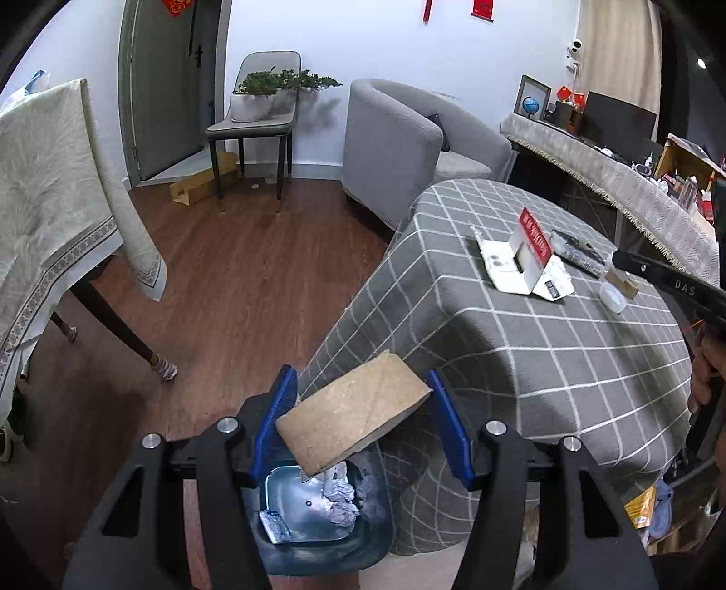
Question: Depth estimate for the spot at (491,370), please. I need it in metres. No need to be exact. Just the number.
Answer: 0.16

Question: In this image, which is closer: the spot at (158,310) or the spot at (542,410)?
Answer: spot at (542,410)

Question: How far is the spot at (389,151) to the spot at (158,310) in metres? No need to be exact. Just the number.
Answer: 0.99

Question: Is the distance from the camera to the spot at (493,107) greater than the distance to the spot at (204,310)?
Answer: Yes

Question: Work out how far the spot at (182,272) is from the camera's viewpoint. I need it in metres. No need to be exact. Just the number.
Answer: 0.90

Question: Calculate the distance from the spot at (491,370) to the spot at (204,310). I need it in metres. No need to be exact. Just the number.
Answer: 0.86

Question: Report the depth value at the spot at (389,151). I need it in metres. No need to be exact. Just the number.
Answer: 0.92

